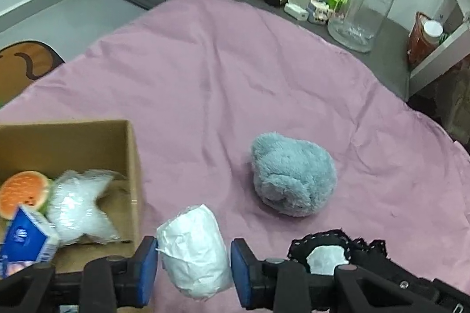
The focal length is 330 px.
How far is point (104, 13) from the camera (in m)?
1.28
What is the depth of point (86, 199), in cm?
27.4
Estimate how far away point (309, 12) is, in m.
0.66
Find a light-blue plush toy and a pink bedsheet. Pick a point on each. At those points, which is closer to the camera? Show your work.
Light-blue plush toy: pixel (294, 173), depth ~ 29.6 cm
Pink bedsheet: pixel (207, 73), depth ~ 43.2 cm
Compare the depths: 29.6 < 43.2
Answer: light-blue plush toy
